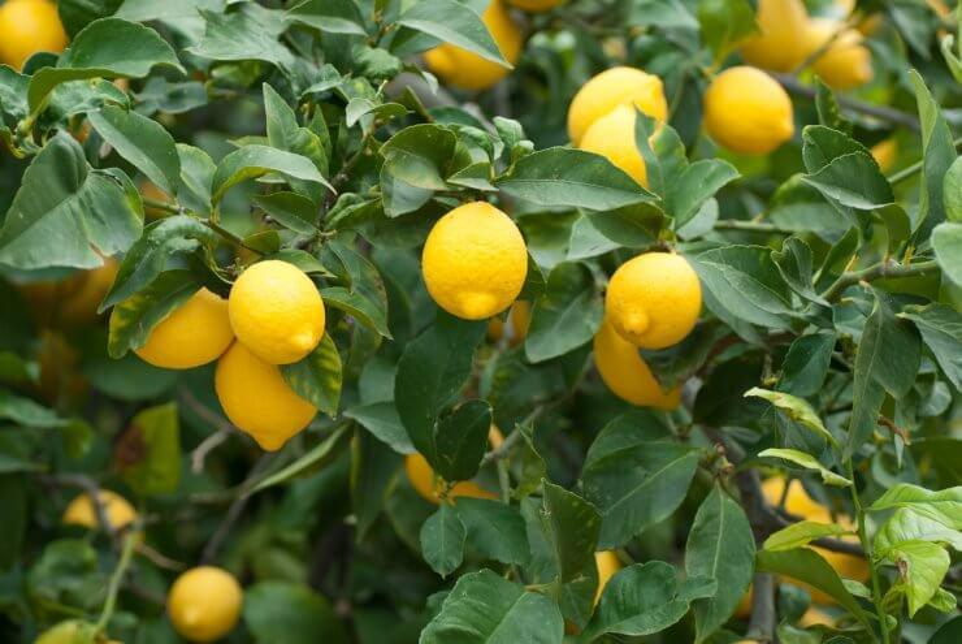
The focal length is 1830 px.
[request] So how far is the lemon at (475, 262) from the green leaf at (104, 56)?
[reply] Approx. 26.8 cm
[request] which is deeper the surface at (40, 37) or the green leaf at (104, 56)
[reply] The surface at (40, 37)
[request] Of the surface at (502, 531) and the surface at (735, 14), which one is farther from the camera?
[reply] The surface at (735, 14)
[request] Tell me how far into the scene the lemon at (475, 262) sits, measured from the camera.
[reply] Approx. 111.0 cm
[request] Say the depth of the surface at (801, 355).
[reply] Approx. 117.1 cm
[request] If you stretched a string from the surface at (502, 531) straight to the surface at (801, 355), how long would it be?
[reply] Approx. 22.9 cm
